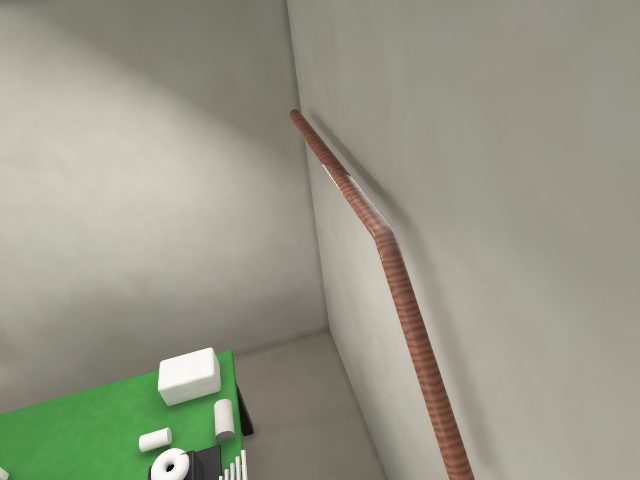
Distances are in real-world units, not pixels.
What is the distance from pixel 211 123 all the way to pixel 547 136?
1824 millimetres

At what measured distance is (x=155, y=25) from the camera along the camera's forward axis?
1734 mm

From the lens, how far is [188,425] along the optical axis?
180.8 cm

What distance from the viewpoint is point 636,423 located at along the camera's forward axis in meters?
0.475

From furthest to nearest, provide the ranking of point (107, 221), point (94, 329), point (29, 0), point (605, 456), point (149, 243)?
point (94, 329), point (149, 243), point (107, 221), point (29, 0), point (605, 456)

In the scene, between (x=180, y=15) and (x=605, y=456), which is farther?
(x=180, y=15)

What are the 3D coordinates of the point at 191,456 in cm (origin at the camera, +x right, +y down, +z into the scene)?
(-51.3, 86.4, 153.0)

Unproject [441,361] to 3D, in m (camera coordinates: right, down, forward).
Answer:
(0.326, 0.326, 1.029)

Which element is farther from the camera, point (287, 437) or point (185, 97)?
point (287, 437)

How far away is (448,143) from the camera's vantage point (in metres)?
0.740

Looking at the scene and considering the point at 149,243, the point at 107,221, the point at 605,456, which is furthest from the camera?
the point at 149,243

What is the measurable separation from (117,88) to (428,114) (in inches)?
64.89

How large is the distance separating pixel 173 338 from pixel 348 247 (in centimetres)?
169.3

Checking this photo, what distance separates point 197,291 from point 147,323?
1.387 ft

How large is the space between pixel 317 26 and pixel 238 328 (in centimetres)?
215.8

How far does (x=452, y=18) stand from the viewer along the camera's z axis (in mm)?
637

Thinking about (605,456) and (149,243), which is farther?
(149,243)

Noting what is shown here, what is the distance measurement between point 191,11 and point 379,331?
1650 mm

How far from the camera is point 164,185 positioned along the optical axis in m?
2.145

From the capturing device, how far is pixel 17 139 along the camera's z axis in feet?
6.023

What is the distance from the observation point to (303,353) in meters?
2.981

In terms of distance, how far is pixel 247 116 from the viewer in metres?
2.059

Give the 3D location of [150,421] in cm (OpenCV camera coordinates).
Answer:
(-81.5, 87.3, 184.4)
